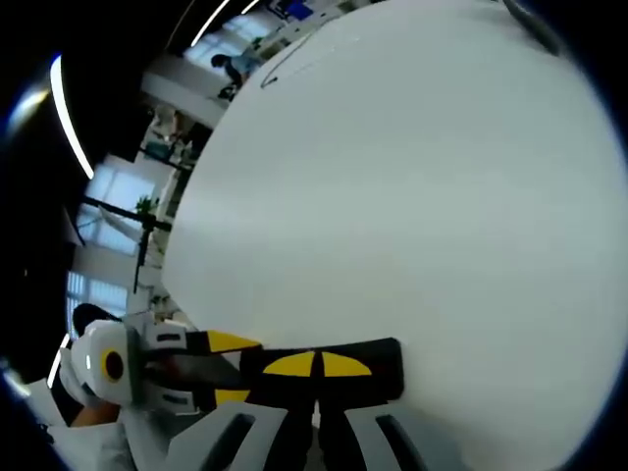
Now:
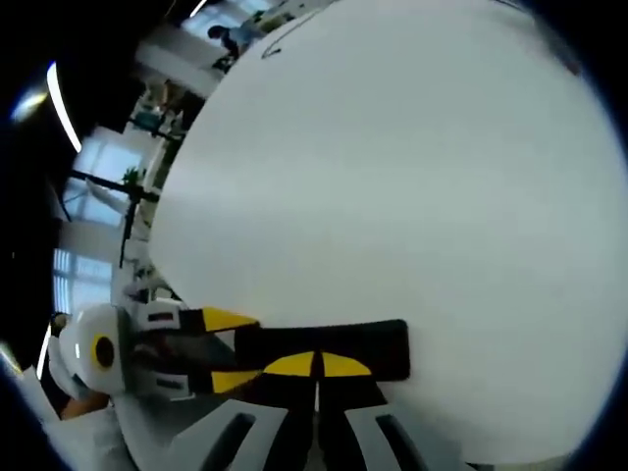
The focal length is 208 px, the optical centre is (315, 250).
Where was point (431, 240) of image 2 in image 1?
[421, 253]
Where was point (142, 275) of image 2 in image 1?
[157, 301]
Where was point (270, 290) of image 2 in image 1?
[271, 312]
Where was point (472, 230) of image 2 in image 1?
[463, 237]
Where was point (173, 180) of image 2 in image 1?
[184, 206]
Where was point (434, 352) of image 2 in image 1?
[430, 367]
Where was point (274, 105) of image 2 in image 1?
[273, 133]
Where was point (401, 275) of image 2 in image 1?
[393, 290]
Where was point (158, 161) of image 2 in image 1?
[170, 191]
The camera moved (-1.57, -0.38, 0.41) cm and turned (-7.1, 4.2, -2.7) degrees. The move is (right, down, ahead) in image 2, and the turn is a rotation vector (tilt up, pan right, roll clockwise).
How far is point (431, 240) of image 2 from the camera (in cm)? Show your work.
Same point in image 1: (421, 253)
Lens distortion: too large to triangulate
Depth ≈ 11.5 cm
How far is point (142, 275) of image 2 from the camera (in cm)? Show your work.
Same point in image 1: (157, 301)
Lens distortion: too large to triangulate
Depth ≈ 230.0 cm
